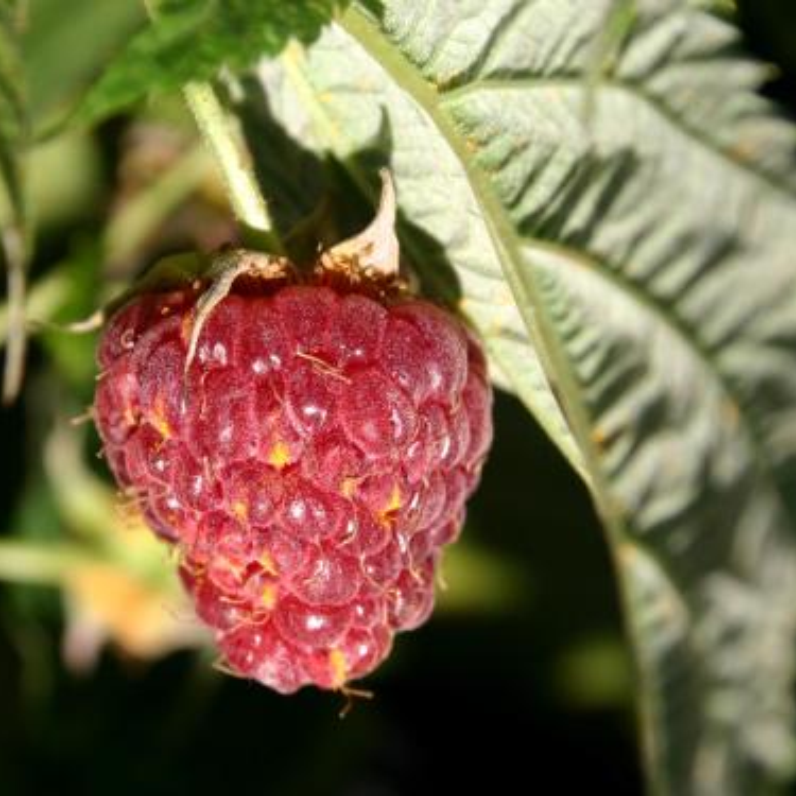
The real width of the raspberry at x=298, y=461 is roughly 2.0cm.
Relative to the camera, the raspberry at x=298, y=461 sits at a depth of 11.7cm.
